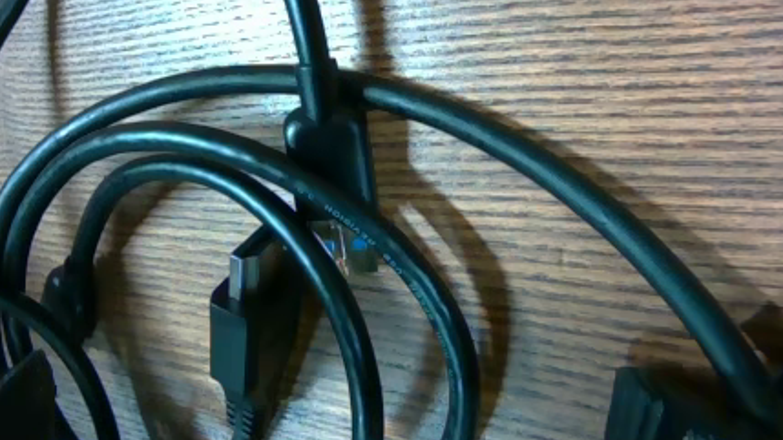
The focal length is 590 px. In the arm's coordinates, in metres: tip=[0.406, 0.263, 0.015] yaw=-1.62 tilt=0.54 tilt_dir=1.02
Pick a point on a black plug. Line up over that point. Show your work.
Black plug: at (249, 329)
Going straight down, the gripper lands at: (380, 354)
Gap right in the picture ~ -0.025 m
Gap up in the picture ~ 0.002 m
Picture right, in the arm's axes = (cos(yaw), sin(yaw)) = (cos(-1.62), sin(-1.62)) = (-0.049, -0.999)
Picture up, in the arm's axes = (-sin(yaw), cos(yaw)) = (0.999, -0.049)
Move = gap right * picture right + gap up * picture up = -0.025 * (-0.049, -0.999) + 0.002 * (0.999, -0.049) = (0.003, 0.025) m
New position = tip + move = (0.406, 0.263) + (0.003, 0.025) = (0.409, 0.288) m
Distance to move = sqrt(0.003**2 + 0.025**2) = 0.025 m
Lined up to begin with (within 0.02 m)? 0.025 >= 0.02, so no
